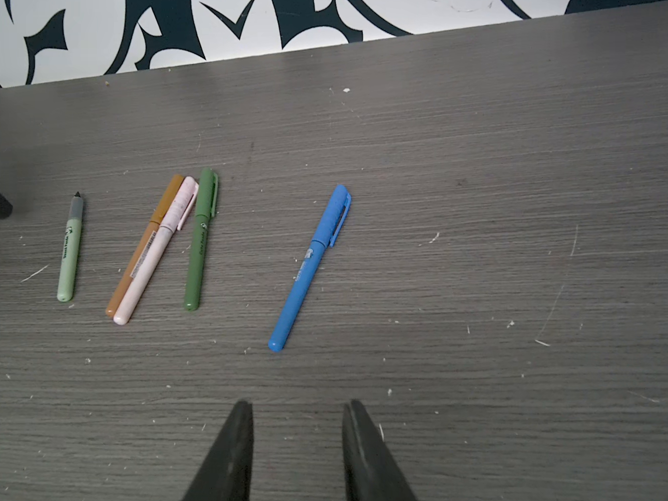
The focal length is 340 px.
<question>If this photo were printed mirror-reversed across a two-page spread, which page would the orange-brown pen located at <176, 179> be on, left or right?</question>
<answer>right</answer>
<question>Say the pale green pen located at <72, 229> is blown rightward. Does it drift toward the middle or the edge of the image?</question>
<answer>the middle</answer>
<question>Would a right-to-left scan of this photo reach the dark green pen located at <206, 202> before the pale green pen located at <72, 229>?</question>
<answer>yes</answer>
<question>Which half of the frame is the worse place to drop a tool that must not touch the orange-brown pen located at <176, 179>, right or left?</question>
<answer>left</answer>
